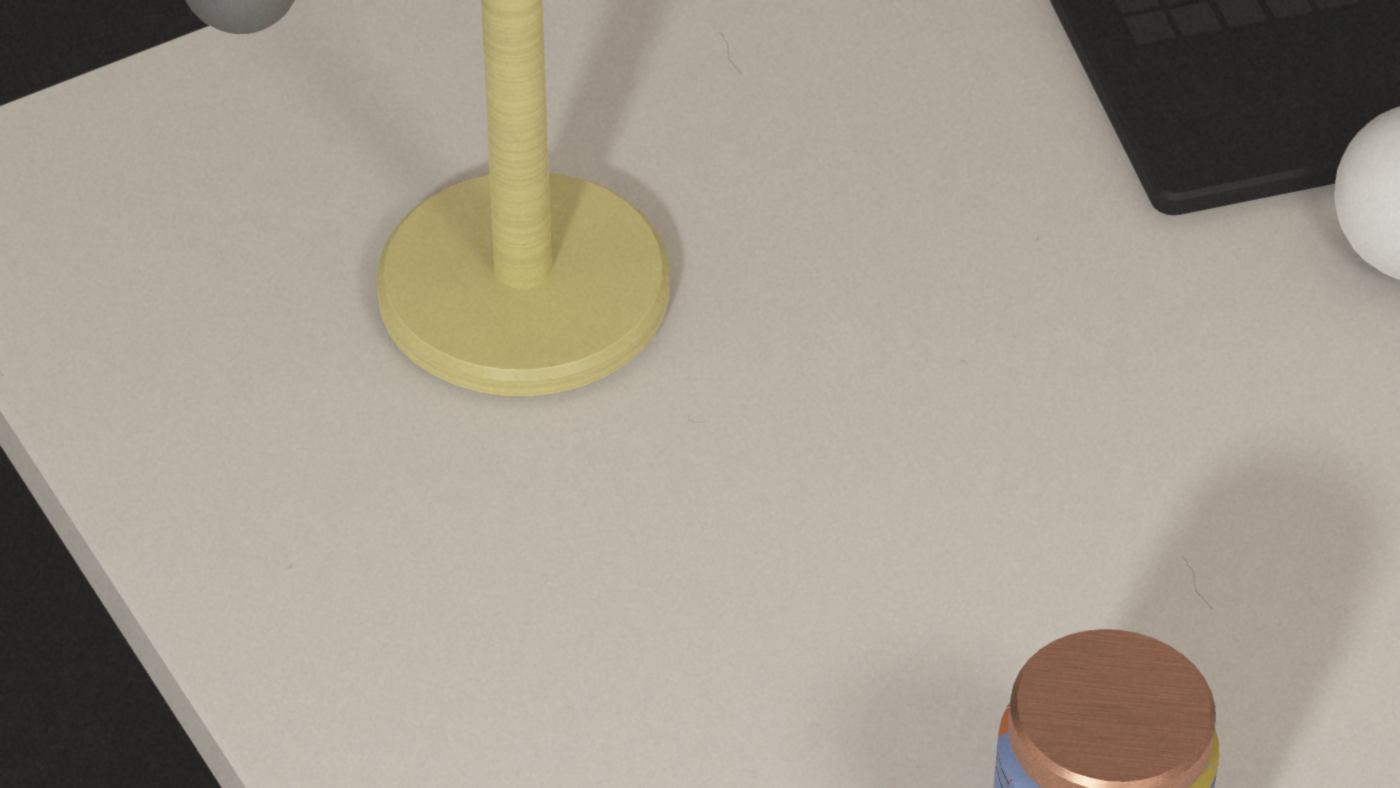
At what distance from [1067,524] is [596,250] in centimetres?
20.8

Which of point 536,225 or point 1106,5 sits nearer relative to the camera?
point 536,225

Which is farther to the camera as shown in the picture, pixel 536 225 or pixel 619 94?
pixel 619 94

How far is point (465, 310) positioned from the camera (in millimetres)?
1512

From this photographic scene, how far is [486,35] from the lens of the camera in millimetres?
1433

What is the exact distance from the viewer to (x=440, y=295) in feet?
4.978

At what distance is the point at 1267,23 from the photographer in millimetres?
1621

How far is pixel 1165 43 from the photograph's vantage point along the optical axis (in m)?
1.613

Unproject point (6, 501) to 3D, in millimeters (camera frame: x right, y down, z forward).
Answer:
(-404, 63, 2407)

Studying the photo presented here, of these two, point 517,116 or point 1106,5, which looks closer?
point 517,116

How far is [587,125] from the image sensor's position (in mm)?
1598

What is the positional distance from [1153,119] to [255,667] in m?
0.417

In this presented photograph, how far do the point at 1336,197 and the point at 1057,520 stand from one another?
0.564ft

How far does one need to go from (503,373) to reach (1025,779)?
0.309 m

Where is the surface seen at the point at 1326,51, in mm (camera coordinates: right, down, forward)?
(244, -133, 1610)

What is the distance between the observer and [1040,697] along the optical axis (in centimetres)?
126.8

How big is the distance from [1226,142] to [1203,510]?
177 millimetres

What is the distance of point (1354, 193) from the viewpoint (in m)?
1.510

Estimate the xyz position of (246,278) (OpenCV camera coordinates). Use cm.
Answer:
(-16.9, -4.3, 154.2)

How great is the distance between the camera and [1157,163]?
5.143 feet

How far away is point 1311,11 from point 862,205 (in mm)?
203
